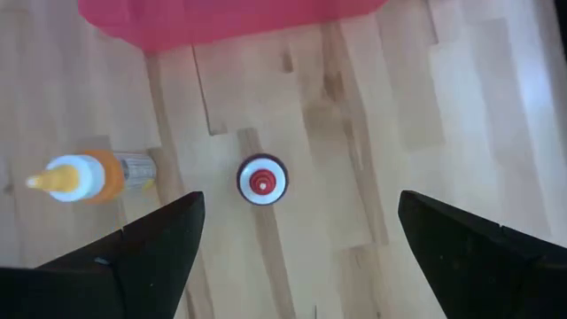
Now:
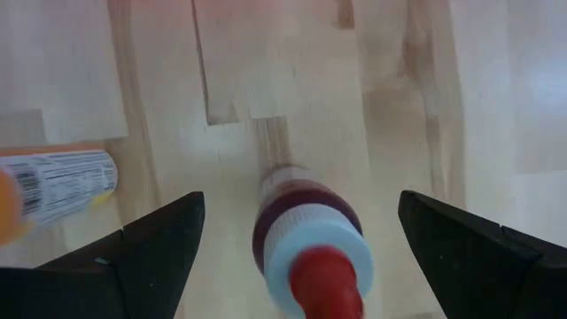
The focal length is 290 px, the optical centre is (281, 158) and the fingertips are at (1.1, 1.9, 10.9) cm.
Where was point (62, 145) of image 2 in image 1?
[121, 153]
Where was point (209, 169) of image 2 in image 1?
[212, 162]
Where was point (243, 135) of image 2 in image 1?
[231, 140]
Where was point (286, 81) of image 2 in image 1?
[255, 105]
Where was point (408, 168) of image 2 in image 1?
[336, 154]
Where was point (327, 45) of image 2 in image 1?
[277, 83]
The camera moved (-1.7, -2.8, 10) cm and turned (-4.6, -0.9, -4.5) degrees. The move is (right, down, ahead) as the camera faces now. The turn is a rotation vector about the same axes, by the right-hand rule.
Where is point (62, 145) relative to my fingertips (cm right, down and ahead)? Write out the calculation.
Match in image 1: (121, 153)
Lens distortion: small
With the camera's turn undone = (121, 153) rotated by (4.6, 0.9, 4.5) degrees = (128, 117)
Disparity in x = 128 - 62 = 66 px
Pixels from centre = 128 - 281 = -153 px
Depth = (focal length * move right - pixels from centre * move ahead) / disparity = (290 * (-1.7) - (-153) * 10) / 66 = (-493 - (-1530)) / 66 = 1037 / 66 = 15.7 cm
Right of the camera ~ -12.0 cm
Down from the camera ~ -0.7 cm
Offset = (right, down, depth) - fingertips = (-12.0, -0.7, 15.7) - (1.1, 1.9, 10.9) = (-13.1, -2.6, 4.8) cm
If I closed now, would that point be between the fingertips? no
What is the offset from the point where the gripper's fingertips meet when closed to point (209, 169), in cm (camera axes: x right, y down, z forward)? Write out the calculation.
Match in image 1: (212, 162)
Lens distortion: small
With the camera's turn undone = (212, 162) rotated by (4.6, 0.9, 4.5) degrees = (217, 133)
Disparity in y = 133 - 169 = -36 px
Pixels from centre = 133 - 158 = -25 px
Depth = (focal length * move down - pixels from centre * move ahead) / disparity = (290 * (-2.8) - (-25) * 10) / (-36) = (-812 - (-250)) / (-36) = -562 / (-36) = 15.6 cm
Right of the camera = (x - centre x) * depth / focal length = (209 - 281) * 15.6 / 290 = -3.9 cm
Down from the camera = (y - centre y) * depth / focal length = (169 - 158) * 15.6 / 290 = 0.6 cm
Offset = (right, down, depth) - fingertips = (-3.9, 0.6, 15.6) - (1.1, 1.9, 10.9) = (-5.0, -1.3, 4.7) cm
If I closed now, would that point be between the fingertips? no
